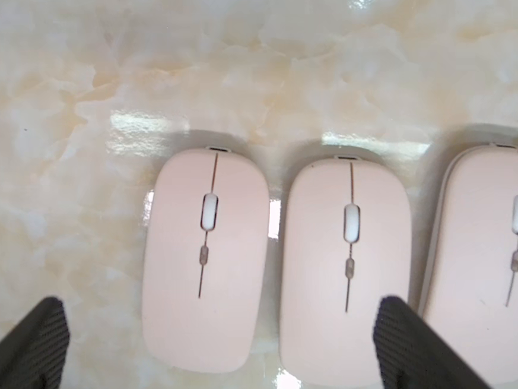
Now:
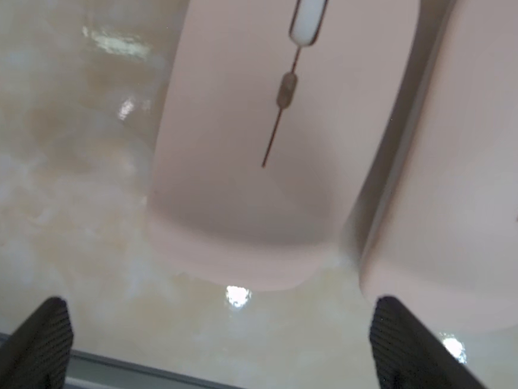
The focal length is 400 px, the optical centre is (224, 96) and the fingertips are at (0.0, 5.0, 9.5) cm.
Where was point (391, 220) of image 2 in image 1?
[280, 319]
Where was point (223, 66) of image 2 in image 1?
[170, 244]
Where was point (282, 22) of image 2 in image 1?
[196, 220]
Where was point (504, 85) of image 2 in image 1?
[317, 238]
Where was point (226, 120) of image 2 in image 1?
[175, 273]
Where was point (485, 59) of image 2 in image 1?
[304, 225]
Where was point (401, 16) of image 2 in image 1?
[258, 206]
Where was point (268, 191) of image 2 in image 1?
[205, 311]
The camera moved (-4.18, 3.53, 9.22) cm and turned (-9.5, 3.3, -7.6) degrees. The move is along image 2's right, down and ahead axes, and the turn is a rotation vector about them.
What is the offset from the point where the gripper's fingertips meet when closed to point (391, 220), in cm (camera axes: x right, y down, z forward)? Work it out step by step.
In image 1: (280, 319)
Lens distortion: small
With the camera's turn undone = (280, 319) rotated by (9.5, -3.3, 7.6) degrees = (230, 242)
Shift in x = 230 - 391 = -161 px
Pixels from centre = 230 - 224 = 6 px
Depth = (focal length × move right - pixels from centre × move ahead) / shift = (400 × (-4.18) - 6 × 9.22) / (-161) = (-1672 - 55.32) / (-161) = -1727.32 / (-161) = 10.7 cm
Right of the camera ≈ 4.5 cm
Down from the camera ≈ 3.1 cm
Offset = (right, down, depth) - fingertips = (4.5, 3.1, 10.7) - (0.0, 5.0, 9.5) = (4.5, -1.9, 1.2) cm
Would closing now pinch that exact spot? no
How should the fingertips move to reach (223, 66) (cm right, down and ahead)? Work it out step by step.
In image 1: (170, 244)
Lens distortion: small, but non-square pixels can throw off triangulation
Depth ≈ 10.3 cm
Right of the camera = (x - centre x) × depth / focal length = (223 - 224) × 10.3 / 400 = 0.0 cm
Down from the camera = (y - centre y) × depth / focal length = (66 - 96) × 10.3 / 400 = -0.8 cm
Offset = (right, down, depth) - fingertips = (0.0, -0.8, 10.3) - (0.0, 5.0, 9.5) = (0.0, -5.8, 0.8) cm
Would closing now pinch that exact spot? no
